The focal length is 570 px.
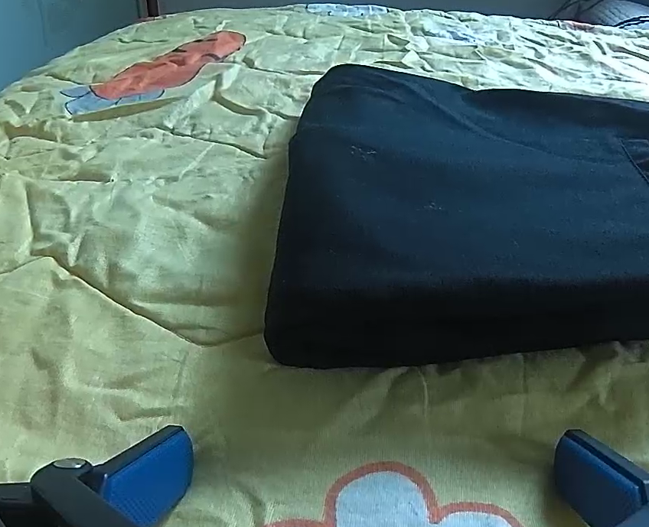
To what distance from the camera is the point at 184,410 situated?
0.163 m

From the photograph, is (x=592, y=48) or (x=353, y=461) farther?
(x=592, y=48)

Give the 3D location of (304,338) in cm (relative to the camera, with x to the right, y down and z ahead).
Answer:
(-0.6, 2.2, 16.8)

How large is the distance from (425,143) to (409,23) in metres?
0.451

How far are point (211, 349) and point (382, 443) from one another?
67 millimetres

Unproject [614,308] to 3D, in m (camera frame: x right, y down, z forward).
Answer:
(0.091, 0.013, 0.162)

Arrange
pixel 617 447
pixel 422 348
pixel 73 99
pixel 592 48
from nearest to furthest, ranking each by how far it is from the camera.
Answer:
pixel 617 447 < pixel 422 348 < pixel 73 99 < pixel 592 48

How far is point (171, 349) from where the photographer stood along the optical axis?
186 millimetres

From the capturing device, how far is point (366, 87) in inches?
11.87

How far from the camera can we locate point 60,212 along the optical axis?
267 mm

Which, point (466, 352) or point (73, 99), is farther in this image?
point (73, 99)

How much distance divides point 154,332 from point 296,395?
60 mm

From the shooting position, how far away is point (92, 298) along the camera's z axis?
20.9 cm

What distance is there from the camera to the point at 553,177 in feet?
0.739

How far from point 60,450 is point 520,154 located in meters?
0.221

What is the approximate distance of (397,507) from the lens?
0.133 meters

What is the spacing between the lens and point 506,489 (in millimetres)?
134
